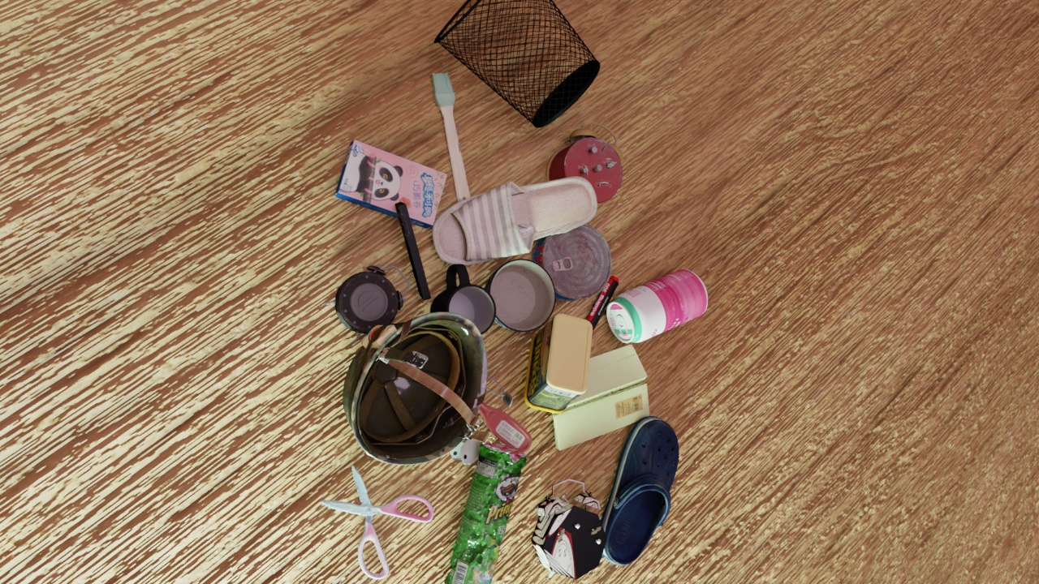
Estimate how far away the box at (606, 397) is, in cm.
124.8
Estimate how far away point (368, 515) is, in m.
1.089
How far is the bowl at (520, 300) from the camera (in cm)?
119.1
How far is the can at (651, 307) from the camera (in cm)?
128.1
